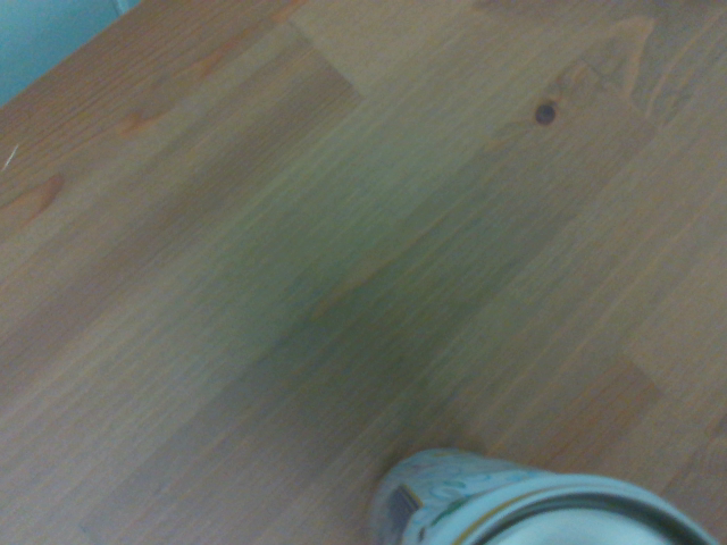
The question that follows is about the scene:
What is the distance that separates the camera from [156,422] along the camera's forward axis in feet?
0.785

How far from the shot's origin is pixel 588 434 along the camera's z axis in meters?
0.252

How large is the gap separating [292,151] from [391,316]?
0.074 meters

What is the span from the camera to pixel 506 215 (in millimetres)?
269

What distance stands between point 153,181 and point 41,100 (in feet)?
0.171

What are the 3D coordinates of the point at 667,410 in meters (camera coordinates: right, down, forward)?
(0.112, 0.054, 0.258)

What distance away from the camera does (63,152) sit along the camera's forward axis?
256 millimetres

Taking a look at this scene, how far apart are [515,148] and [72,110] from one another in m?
0.170

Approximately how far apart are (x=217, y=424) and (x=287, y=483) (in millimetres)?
32

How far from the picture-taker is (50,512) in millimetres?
230

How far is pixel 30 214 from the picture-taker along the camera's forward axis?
25.0 centimetres

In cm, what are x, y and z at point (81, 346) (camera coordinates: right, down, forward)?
(-9.9, 2.8, 24.2)

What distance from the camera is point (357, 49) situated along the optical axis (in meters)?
0.277

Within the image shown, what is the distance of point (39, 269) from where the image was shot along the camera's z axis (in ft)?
0.808

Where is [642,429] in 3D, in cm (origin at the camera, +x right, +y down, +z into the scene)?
(10.2, 6.0, 25.5)

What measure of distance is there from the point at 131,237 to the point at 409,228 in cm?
10.3

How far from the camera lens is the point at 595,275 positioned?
10.49 inches

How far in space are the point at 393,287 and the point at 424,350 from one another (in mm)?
26
